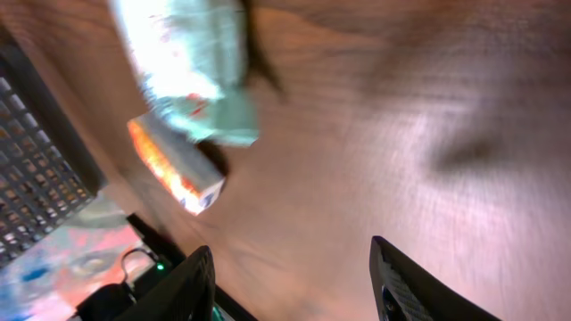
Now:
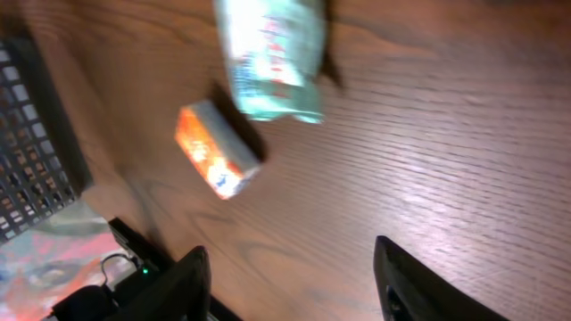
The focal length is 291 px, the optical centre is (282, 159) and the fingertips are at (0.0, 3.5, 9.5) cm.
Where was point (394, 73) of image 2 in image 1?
[338, 71]
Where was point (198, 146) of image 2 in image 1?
[154, 162]
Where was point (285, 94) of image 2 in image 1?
[205, 111]
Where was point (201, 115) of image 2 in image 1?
[147, 128]
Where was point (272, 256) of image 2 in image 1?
[260, 262]
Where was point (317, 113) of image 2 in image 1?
[248, 131]
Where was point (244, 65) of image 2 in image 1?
[150, 81]
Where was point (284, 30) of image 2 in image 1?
[178, 31]
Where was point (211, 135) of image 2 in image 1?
[162, 151]
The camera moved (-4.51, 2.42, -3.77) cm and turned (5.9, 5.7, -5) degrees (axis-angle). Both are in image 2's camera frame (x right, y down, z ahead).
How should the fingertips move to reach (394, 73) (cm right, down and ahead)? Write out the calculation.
Same point in image 1: (338, 71)
Lens distortion: small
Corrected for the turn = (338, 71) rotated by (-5.9, -5.7, 5) degrees = (313, 108)
Parallax in x = 313 - 394 = -81 px
Pixels from centre = 313 - 282 = 31 px
Depth = (focal length * move right - pixels from centre * move ahead) / parallax = (291 * (-4.51) - 31 * (-3.77)) / (-81) = (-1312.41 - (-116.87)) / (-81) = -1195.54 / (-81) = 14.8 cm
Right of the camera = (x - centre x) * depth / focal length = (394 - 282) * 14.8 / 291 = 5.7 cm
Down from the camera = (y - centre y) * depth / focal length = (73 - 159) * 14.8 / 291 = -4.4 cm
Offset = (right, down, depth) - fingertips = (5.7, -4.4, 14.8) - (0.0, 3.5, 9.5) = (5.7, -7.9, 5.3) cm
Would the fingertips close on that exact spot? no
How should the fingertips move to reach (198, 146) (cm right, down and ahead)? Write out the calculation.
Same point in image 1: (154, 162)
Lens distortion: small
Corrected for the turn = (154, 162) rotated by (-5.9, -5.7, 5) degrees = (116, 180)
Parallax in x = 116 - 198 = -82 px
Pixels from centre = 116 - 282 = -166 px
Depth = (focal length * move right - pixels from centre * move ahead) / parallax = (291 * (-4.51) - (-166) * (-3.77)) / (-82) = (-1312.41 - 625.82) / (-82) = -1938.23 / (-82) = 23.6 cm
Right of the camera = (x - centre x) * depth / focal length = (198 - 282) * 23.6 / 291 = -6.8 cm
Down from the camera = (y - centre y) * depth / focal length = (146 - 159) * 23.6 / 291 = -1.1 cm
Offset = (right, down, depth) - fingertips = (-6.8, -1.1, 23.6) - (0.0, 3.5, 9.5) = (-6.8, -4.6, 14.1) cm
Would the fingertips close on that exact spot? no
